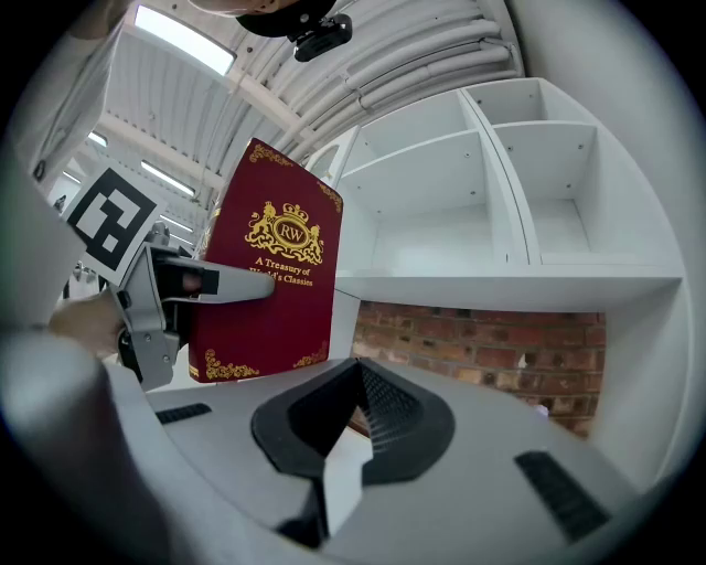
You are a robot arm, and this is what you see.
camera distance: the point at (352, 426) less than the point at (490, 206)? Yes or no? -> No
The point at (447, 142) from the point at (305, 308), distance, in cm? -> 43.4 cm
Find which of the point at (432, 255) and the point at (447, 142) lies farther from the camera. -> The point at (432, 255)
Give me the depth of the point at (364, 353). [cm] -> 56.1 cm
Distance of the point at (230, 292) from the lens, in cm? -> 11.7 cm
Quick one: depth of the point at (305, 308), in cm? -> 20.2 cm
